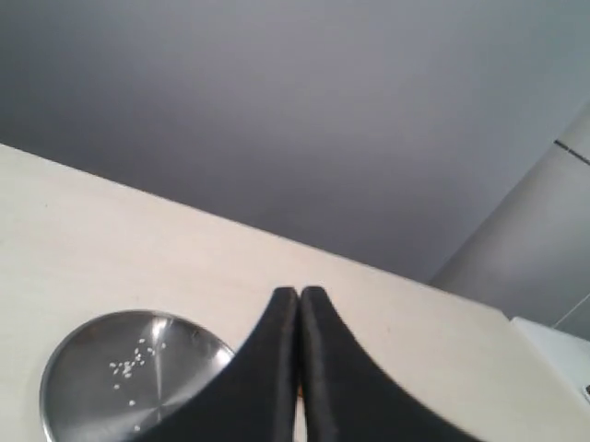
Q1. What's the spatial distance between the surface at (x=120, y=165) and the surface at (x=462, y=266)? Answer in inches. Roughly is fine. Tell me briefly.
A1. Looks like 40 inches.

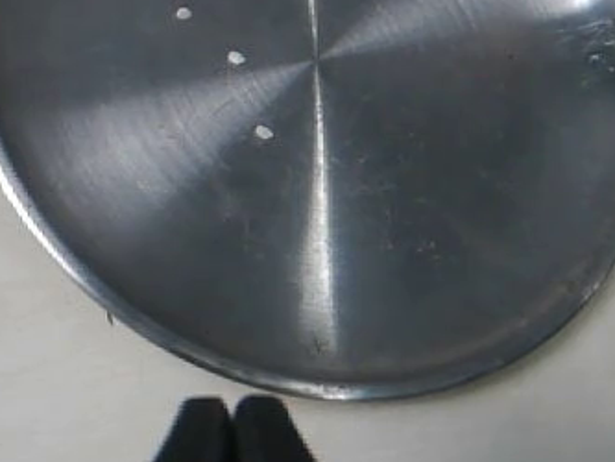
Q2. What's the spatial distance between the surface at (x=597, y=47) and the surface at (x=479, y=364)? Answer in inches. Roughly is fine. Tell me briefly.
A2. Looks like 4 inches.

